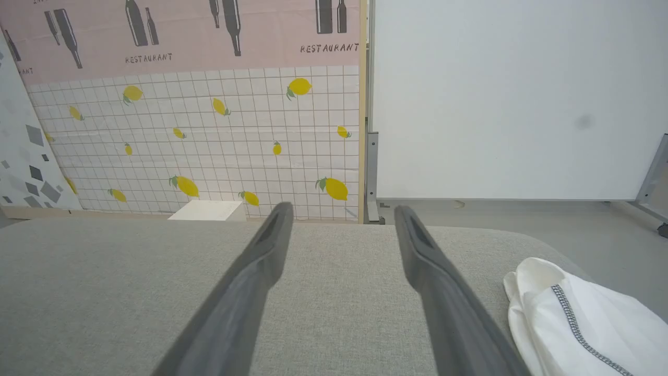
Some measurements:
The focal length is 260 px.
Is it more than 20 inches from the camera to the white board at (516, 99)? Yes.
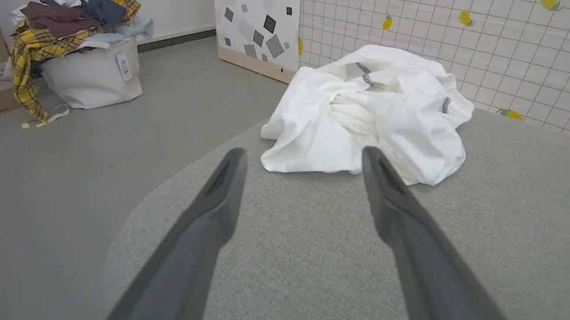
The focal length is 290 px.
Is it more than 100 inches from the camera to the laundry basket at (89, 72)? No.
